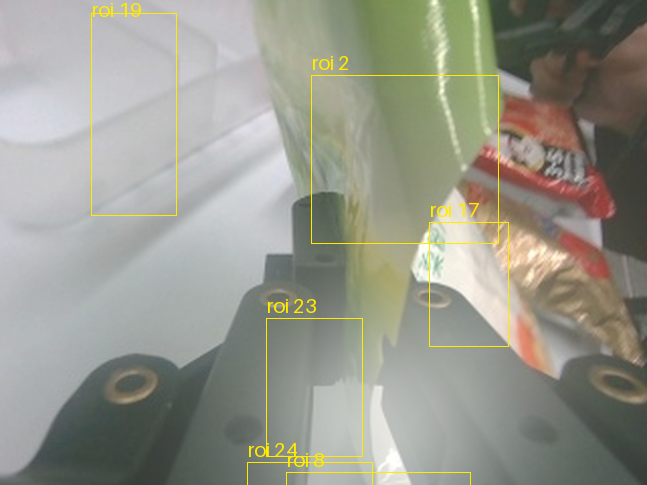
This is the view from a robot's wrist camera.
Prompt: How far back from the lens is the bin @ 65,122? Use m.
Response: 0.233 metres.

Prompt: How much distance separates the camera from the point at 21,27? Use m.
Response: The camera is 0.231 metres from the point at 21,27.

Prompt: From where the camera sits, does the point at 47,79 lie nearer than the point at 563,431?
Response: Nope

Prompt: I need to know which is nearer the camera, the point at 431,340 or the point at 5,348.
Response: The point at 431,340 is closest.

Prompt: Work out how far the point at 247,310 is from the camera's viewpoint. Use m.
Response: Approximately 0.073 metres.

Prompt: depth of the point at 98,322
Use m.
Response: Looks like 0.164 metres.

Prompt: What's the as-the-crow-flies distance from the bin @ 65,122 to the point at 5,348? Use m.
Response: Best guess: 0.139 metres.

